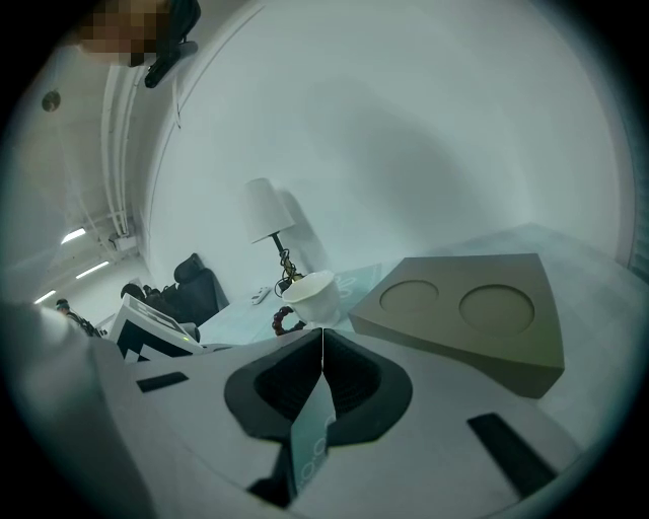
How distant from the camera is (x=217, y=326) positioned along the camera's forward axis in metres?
0.480

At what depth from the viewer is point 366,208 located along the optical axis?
409 mm

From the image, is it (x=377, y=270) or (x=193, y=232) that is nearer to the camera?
(x=377, y=270)

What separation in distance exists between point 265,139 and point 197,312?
124.7cm

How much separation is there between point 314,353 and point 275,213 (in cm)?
39.7

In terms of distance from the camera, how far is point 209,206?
69.6cm

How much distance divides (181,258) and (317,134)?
165.3 centimetres

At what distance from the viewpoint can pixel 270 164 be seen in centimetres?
47.4

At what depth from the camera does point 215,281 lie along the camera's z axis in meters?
0.939

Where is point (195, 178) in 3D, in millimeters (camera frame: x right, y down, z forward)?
(-758, -459, 684)

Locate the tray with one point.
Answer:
[476,310]

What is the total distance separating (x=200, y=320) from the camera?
3.072 feet

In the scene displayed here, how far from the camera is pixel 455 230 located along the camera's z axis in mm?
331

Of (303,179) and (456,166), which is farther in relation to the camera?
(303,179)

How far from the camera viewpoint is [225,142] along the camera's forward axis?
1.676ft

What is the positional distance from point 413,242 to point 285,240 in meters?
0.430

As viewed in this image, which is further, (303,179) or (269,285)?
(269,285)

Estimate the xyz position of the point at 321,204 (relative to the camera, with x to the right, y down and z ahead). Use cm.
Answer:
(-0.8, -16.3, 45.7)
